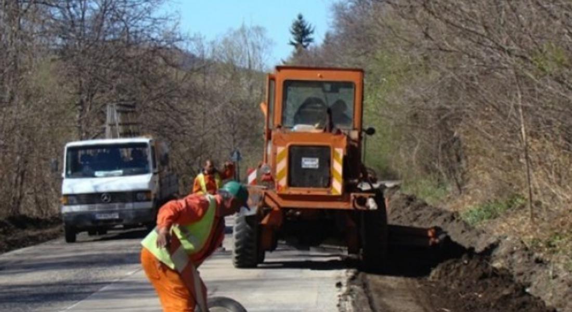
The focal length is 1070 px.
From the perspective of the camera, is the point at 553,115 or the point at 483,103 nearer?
the point at 553,115

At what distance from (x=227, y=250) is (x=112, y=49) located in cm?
1759

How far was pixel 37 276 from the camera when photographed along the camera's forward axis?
16.0m

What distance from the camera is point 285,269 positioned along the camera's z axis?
1656 cm

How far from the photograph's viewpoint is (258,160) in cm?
5409

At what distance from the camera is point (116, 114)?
32375 mm

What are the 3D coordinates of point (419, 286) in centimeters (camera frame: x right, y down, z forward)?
(186, 182, 1488)

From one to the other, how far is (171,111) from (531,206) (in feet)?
68.4

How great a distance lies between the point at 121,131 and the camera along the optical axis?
32344mm

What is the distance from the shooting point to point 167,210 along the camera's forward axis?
8227mm

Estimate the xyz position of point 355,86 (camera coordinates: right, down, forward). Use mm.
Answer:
(1122, -1122, 17312)

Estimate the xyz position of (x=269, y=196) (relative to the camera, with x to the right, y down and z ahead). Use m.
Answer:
(-0.25, 0.62, 16.16)

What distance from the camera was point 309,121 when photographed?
1733 centimetres

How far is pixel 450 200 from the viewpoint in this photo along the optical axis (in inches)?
1121

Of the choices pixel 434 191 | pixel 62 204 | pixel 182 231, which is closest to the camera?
pixel 182 231

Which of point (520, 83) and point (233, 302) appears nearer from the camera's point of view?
point (233, 302)

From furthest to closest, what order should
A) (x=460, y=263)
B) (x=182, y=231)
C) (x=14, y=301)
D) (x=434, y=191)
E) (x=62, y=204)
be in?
(x=434, y=191) > (x=62, y=204) > (x=460, y=263) > (x=14, y=301) > (x=182, y=231)

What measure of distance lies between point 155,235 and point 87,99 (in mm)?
28008

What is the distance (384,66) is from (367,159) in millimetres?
5433

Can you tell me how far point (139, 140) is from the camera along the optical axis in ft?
76.6

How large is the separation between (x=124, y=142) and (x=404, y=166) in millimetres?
13187

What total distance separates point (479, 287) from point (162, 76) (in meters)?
24.4

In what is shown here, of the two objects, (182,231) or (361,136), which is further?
(361,136)
